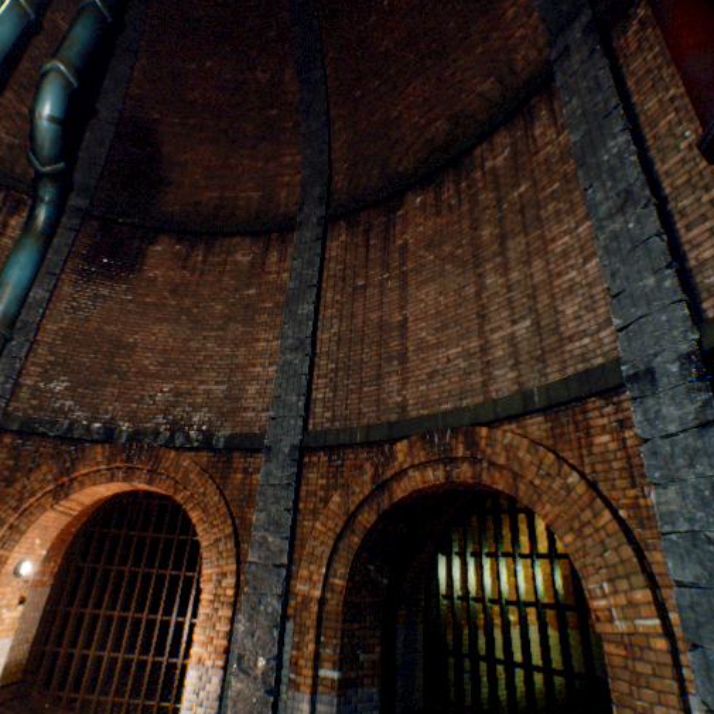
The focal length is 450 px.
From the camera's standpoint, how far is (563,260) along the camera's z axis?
5.82 metres

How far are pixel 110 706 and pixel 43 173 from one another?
1032cm

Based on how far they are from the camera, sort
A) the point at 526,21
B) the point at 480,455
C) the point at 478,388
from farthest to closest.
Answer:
the point at 526,21 > the point at 478,388 > the point at 480,455

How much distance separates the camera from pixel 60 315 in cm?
875

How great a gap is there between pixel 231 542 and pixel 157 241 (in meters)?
6.88

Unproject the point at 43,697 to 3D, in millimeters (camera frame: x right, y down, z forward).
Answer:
(-6091, 6601, 8331)

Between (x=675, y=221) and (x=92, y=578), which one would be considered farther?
(x=92, y=578)

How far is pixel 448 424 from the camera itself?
621cm

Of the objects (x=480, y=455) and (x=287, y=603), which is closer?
(x=480, y=455)

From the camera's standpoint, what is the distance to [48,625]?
355 inches

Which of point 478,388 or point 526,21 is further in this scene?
point 526,21

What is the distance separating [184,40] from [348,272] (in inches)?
306

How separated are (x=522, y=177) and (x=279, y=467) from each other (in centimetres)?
582

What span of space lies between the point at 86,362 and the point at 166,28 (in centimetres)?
854

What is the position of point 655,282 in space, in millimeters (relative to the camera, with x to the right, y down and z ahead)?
(2799, -705, 4480)

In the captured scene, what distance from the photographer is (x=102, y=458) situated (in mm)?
7741

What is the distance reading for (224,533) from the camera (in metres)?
7.11

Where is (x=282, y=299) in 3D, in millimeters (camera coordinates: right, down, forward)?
(-1569, -1185, 9219)

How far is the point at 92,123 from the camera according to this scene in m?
10.3

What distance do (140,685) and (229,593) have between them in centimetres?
775

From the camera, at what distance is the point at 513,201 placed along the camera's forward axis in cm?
689

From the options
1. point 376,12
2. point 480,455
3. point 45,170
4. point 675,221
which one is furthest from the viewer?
point 376,12

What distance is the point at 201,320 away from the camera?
927cm
